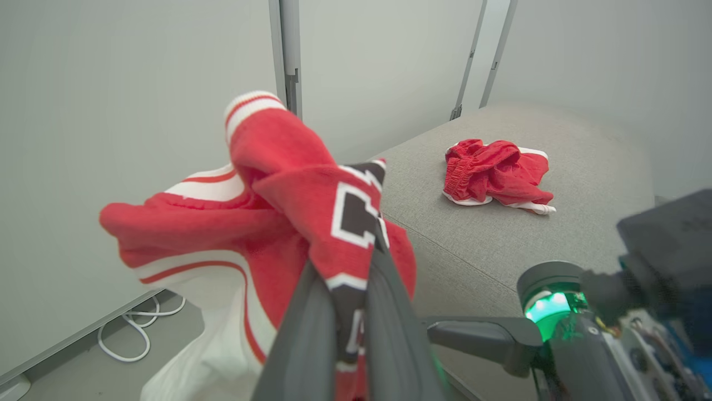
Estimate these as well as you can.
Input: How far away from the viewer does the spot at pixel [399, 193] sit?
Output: 50.7cm.
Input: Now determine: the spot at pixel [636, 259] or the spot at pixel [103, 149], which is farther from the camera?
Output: The spot at pixel [103, 149].
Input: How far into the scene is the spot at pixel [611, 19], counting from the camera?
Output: 93.0cm.
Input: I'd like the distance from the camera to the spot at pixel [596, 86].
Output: 103.7cm.
